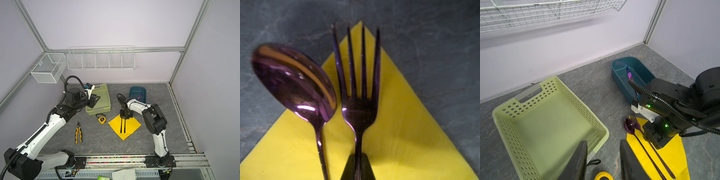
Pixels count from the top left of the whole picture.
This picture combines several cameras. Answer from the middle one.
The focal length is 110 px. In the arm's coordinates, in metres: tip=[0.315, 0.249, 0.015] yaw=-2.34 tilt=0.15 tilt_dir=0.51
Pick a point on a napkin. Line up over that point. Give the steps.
Napkin: at (411, 135)
Spot straight below the gripper: (356, 159)
Error right in the picture: about 0.039 m
Error up in the picture: about 0.029 m
Picture right, in the arm's axes = (cos(yaw), sin(yaw)) = (cos(-2.34), sin(-2.34)) = (-0.696, -0.718)
Picture up, in the arm's axes = (-sin(yaw), cos(yaw)) = (0.718, -0.696)
Move = error right * picture right + error up * picture up = 0.039 * (-0.696, -0.718) + 0.029 * (0.718, -0.696) = (-0.006, -0.048) m
Goal = tip + move = (0.315, 0.249) + (-0.006, -0.048) = (0.309, 0.201) m
Distance to move = sqrt((-0.006)^2 + (-0.048)^2) = 0.048 m
Lined up to begin with (within 0.02 m)? 0.048 >= 0.02, so no
